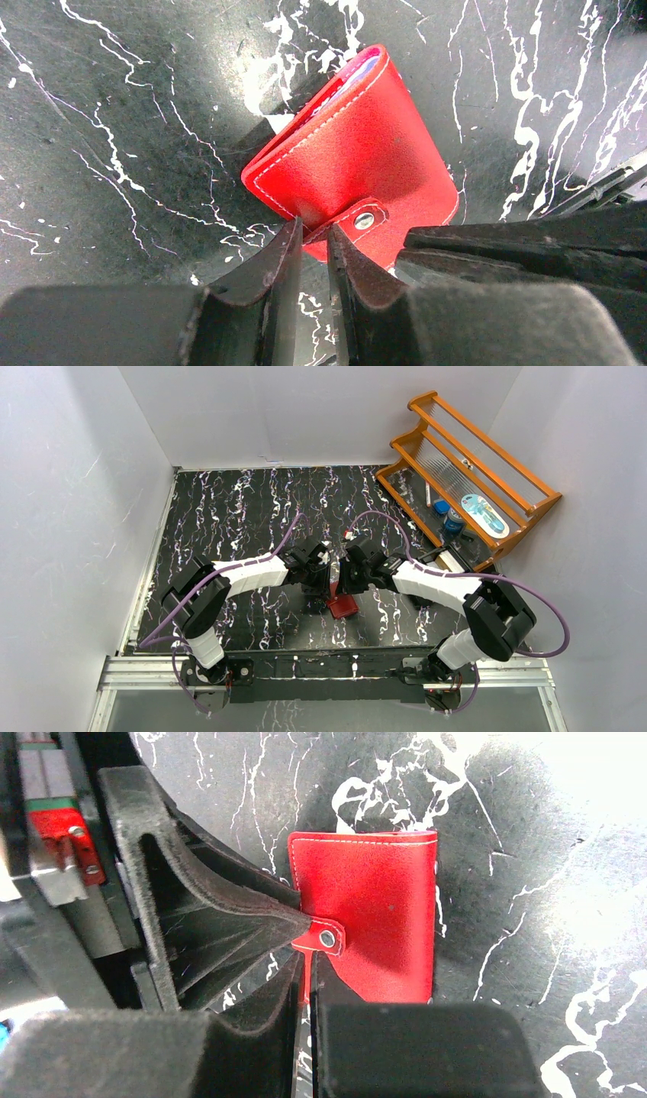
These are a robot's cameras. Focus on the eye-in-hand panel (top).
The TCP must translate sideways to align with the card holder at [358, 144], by 0.019 meters right.
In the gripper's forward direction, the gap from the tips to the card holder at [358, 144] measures 0.015 meters.
